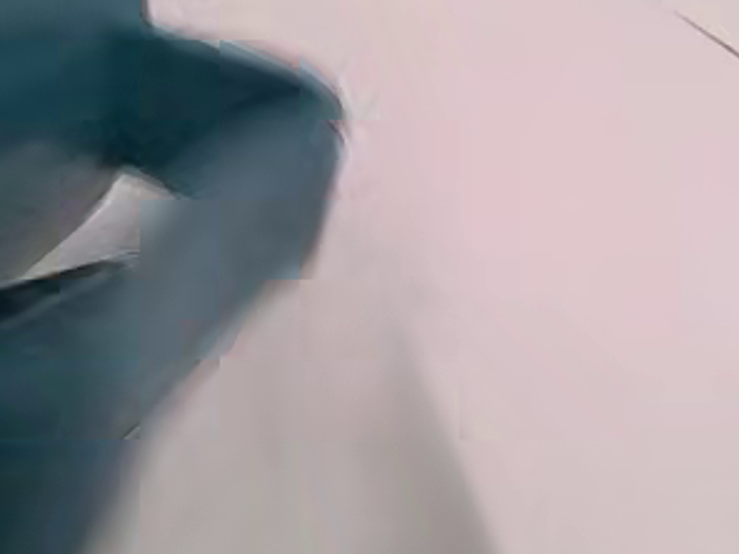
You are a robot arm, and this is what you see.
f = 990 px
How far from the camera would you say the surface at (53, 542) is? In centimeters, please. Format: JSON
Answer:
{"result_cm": 7.2}
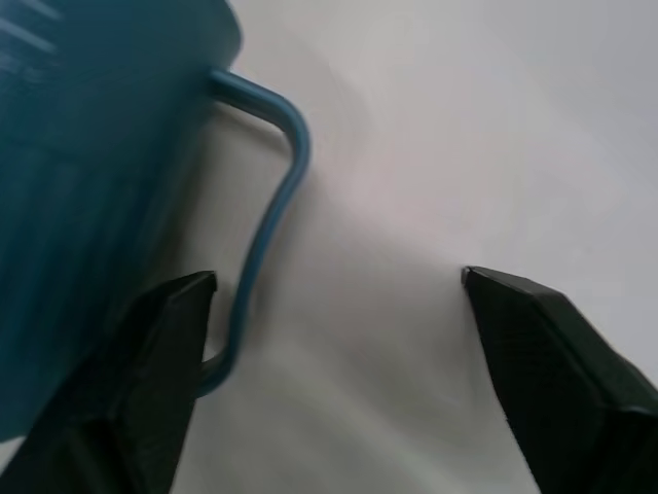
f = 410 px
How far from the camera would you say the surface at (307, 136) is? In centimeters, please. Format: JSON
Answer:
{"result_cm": 9.8}
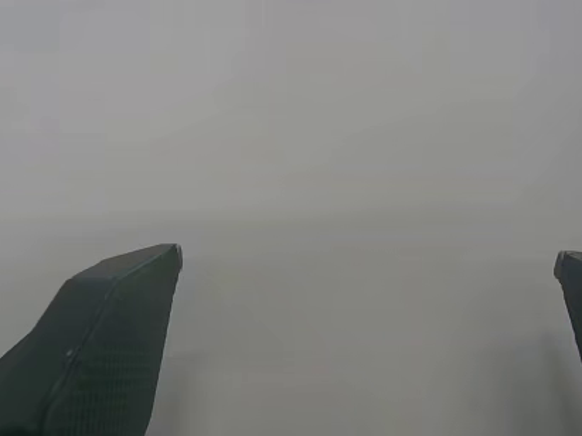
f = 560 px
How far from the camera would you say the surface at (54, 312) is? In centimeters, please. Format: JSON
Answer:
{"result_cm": 7.0}
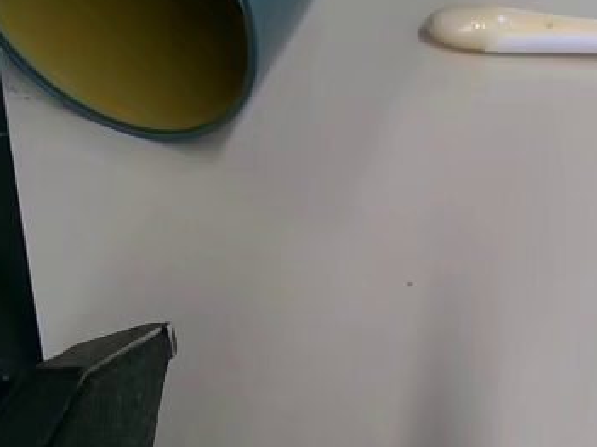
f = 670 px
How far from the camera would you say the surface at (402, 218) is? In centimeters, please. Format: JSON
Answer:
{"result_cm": 20.3}
